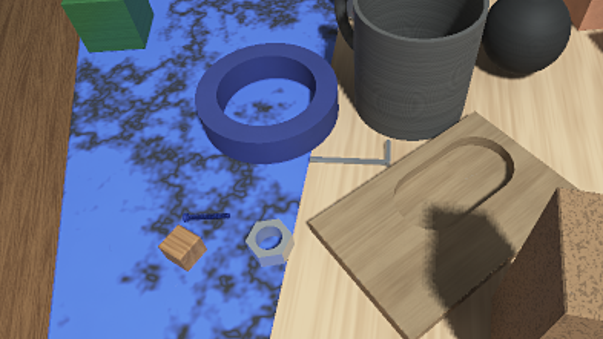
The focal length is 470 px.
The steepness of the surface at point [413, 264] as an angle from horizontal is 0°.
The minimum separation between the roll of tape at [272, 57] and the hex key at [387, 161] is 0.6 cm.
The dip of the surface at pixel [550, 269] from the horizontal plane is 90°.
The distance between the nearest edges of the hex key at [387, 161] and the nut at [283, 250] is 5.7 cm.
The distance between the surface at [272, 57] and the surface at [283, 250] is 17.2 cm.
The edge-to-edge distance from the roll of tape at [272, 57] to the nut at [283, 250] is 5.6 cm.
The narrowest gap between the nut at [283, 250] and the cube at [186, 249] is 2.8 cm.
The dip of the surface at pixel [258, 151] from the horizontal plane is 89°.
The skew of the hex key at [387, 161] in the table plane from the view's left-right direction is 7°.
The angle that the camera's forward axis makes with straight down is 38°.
